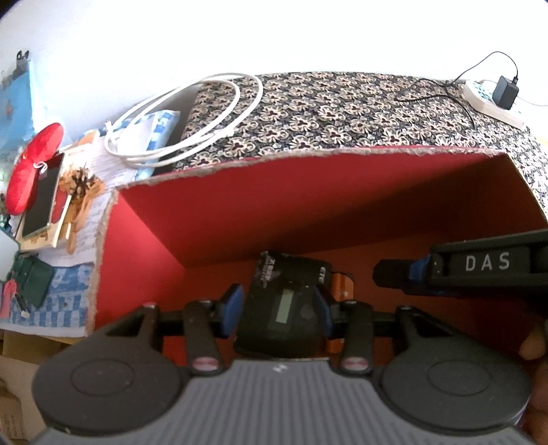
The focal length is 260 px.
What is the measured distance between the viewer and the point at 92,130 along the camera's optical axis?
0.404m

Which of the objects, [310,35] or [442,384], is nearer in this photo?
[442,384]

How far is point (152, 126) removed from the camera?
380mm

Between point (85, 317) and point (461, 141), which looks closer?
point (85, 317)

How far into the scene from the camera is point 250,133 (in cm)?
33.8

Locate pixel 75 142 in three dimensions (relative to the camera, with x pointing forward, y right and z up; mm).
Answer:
(372, -423, 174)

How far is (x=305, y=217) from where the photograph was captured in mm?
186

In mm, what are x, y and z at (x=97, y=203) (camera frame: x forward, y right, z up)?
(298, -269, 36)

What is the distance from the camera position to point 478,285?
0.230 ft

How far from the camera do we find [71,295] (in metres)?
0.235

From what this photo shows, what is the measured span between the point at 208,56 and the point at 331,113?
26.8 centimetres

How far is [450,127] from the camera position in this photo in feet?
1.117

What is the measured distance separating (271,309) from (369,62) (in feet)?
1.655

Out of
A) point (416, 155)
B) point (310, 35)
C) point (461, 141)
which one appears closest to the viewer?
point (416, 155)

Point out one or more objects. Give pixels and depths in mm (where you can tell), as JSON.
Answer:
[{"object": "charger", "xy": [497, 99]}, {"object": "open red box", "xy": [308, 154], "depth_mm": 134}, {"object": "flower-patterned cloth", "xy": [343, 103], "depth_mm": 372}, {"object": "coiled white cable", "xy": [185, 120]}, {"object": "red pouch", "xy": [31, 164]}, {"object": "phone", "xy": [41, 202]}]

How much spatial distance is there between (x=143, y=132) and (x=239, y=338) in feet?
1.244

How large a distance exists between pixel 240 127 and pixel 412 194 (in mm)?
265

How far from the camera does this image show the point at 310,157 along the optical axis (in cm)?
13.5
